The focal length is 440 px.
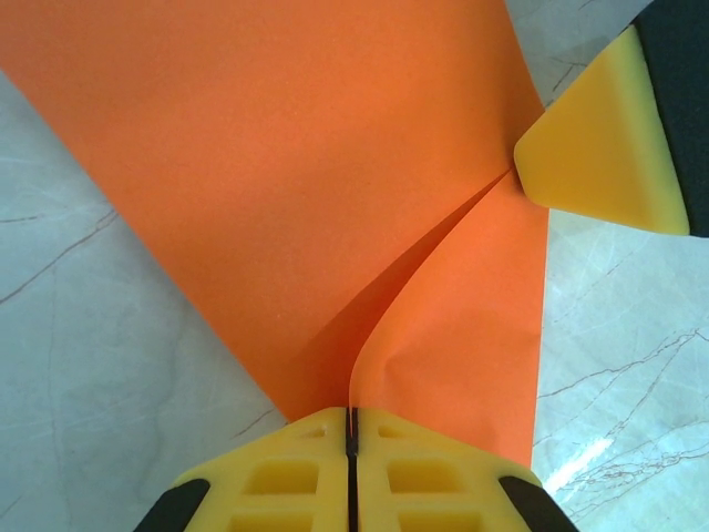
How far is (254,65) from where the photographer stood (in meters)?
0.09

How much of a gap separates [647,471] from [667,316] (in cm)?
4.5

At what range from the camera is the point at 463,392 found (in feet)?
0.34

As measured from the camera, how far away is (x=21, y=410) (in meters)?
0.08

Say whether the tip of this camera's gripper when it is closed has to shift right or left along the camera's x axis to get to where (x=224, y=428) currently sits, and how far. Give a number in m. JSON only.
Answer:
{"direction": "left", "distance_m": 0.026}

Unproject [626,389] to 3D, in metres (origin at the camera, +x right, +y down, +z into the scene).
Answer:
(0.078, 0.034, 0.121)

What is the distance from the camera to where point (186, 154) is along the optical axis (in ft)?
0.27

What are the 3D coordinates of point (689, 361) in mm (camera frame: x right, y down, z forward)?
(102, 28, 129)

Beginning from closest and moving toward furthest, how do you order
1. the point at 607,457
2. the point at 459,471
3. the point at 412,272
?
the point at 459,471 < the point at 412,272 < the point at 607,457

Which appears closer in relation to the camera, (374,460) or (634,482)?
(374,460)

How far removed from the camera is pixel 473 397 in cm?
10.3

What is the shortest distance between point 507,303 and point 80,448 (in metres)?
0.10

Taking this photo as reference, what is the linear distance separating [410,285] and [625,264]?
2.64 inches

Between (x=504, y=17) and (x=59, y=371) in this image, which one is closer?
(x=59, y=371)

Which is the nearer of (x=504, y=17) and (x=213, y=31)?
(x=213, y=31)

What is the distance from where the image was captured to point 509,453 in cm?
10.8

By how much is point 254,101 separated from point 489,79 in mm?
56

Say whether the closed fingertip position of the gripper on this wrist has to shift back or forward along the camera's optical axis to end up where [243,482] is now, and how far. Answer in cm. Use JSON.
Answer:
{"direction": "back", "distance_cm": 3.1}

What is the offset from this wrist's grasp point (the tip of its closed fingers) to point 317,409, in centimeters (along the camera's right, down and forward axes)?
(-0.7, -0.5, 0.0)

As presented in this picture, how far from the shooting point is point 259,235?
0.09 meters

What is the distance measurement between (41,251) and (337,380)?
6.2 cm

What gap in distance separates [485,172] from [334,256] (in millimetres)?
42

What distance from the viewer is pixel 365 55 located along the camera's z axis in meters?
0.09

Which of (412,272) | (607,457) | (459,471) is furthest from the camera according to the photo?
(607,457)

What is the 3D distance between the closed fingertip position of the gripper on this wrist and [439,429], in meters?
0.02

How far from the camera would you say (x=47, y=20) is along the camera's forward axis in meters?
0.07

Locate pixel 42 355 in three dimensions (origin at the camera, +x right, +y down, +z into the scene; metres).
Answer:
(-0.055, 0.016, 0.078)
